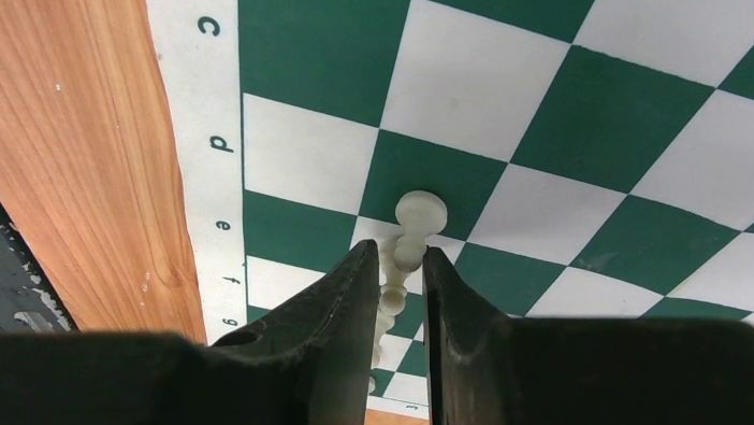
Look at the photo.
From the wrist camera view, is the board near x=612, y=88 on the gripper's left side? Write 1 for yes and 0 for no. 0
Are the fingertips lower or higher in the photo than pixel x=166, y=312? In the photo, the fingertips appear higher than pixel x=166, y=312.
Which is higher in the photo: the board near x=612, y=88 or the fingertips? The board near x=612, y=88 is higher in the photo.
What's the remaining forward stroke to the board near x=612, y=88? Looks like 8 millimetres.
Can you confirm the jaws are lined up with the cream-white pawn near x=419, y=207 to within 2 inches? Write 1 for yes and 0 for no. 1
